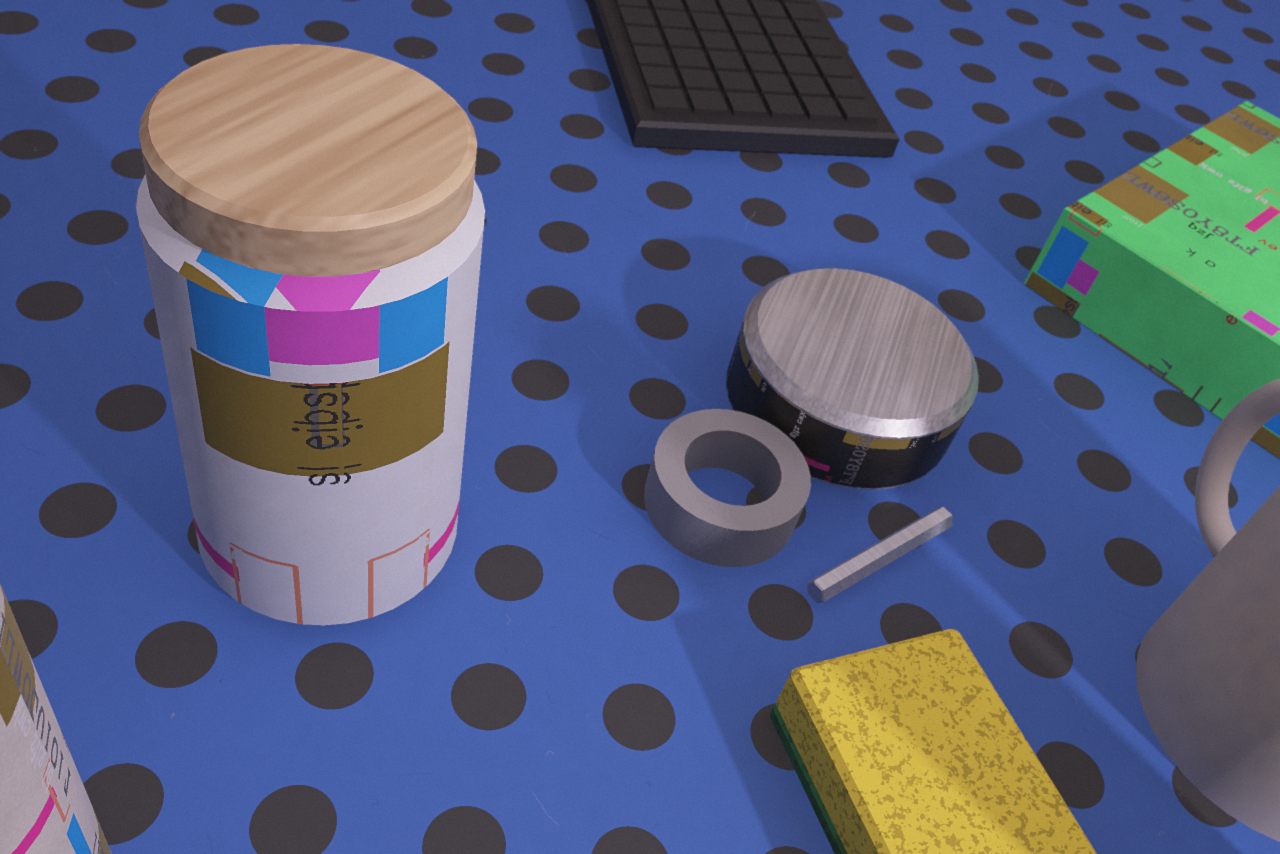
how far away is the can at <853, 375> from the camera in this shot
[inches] approximately 14.8 inches
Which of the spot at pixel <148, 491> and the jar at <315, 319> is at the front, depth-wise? the jar at <315, 319>
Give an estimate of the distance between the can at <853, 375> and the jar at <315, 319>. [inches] approximately 7.9 inches
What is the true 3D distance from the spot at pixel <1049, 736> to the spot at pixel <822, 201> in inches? approximately 10.4 inches
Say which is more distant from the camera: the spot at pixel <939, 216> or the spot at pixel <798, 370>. the spot at pixel <939, 216>
